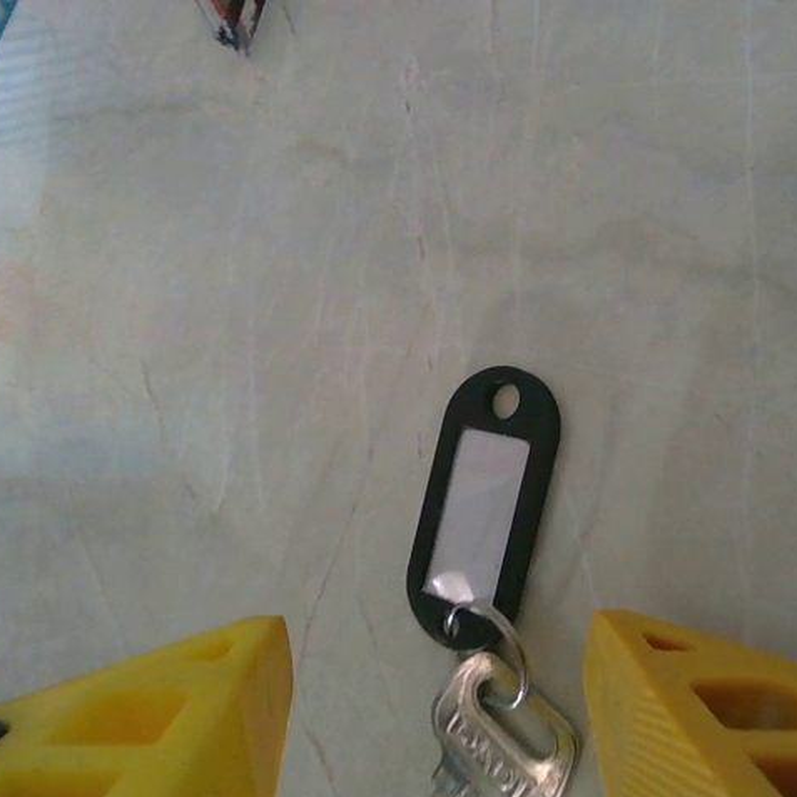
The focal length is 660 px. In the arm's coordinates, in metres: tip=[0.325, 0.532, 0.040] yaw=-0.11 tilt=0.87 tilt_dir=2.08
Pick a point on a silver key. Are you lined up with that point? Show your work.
Silver key: at (487, 767)
Going straight down, the gripper lands at: (496, 636)
Error right in the image ≈ -0.004 m
Error up in the image ≈ -0.022 m
Image right, in the arm's axes = (cos(yaw), sin(yaw)) = (cos(-0.11), sin(-0.11)) = (0.994, -0.110)
Image up, in the arm's axes = (-sin(yaw), cos(yaw)) = (0.110, 0.994)
Move = error right · image right + error up · image up = -0.004 · (0.994, -0.110) + (-0.022) · (0.110, 0.994) = (-0.006, -0.021) m
Goal = tip + move = (0.325, 0.532) + (-0.006, -0.021) = (0.319, 0.511) m
Length of the move = √((-0.006)² + (-0.021)²) = 0.022 m
Lined up (within 0.02 m)? 0.022 ≥ 0.02, so no
